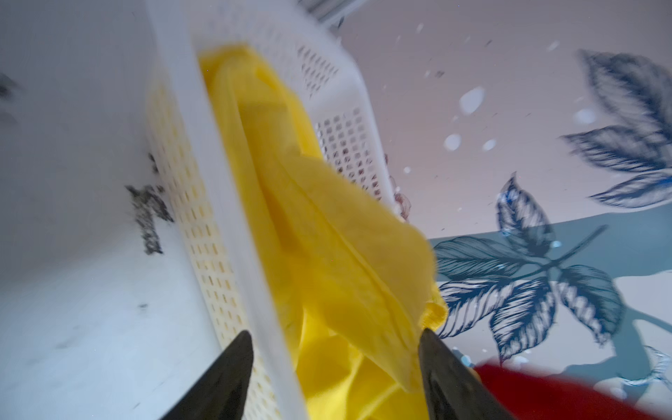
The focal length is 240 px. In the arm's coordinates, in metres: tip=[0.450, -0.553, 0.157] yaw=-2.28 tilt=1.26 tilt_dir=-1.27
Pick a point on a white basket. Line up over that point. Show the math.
White basket: pixel (327, 54)
Spot straight below the gripper: (275, 340)
Offset right in the image ~ 0.035 m
Offset up in the image ~ 0.241 m
Image right, in the arm's axes = (cos(yaw), sin(yaw)) = (cos(-2.28), sin(-2.28)) = (-0.651, -0.759)
Image up, in the arm's axes = (-sin(yaw), cos(yaw)) = (0.759, -0.651)
Move = offset right * image right + offset up * image up = 0.035 * (-0.651, -0.759) + 0.241 * (0.759, -0.651) = (0.160, -0.183) m
New position = tip + move = (0.450, -0.553) + (0.160, -0.183) = (0.610, -0.736) m
Distance to move = sqrt(0.160**2 + (-0.183)**2) = 0.243 m
Lined up already (within 0.02 m)? 0.243 >= 0.02, so no
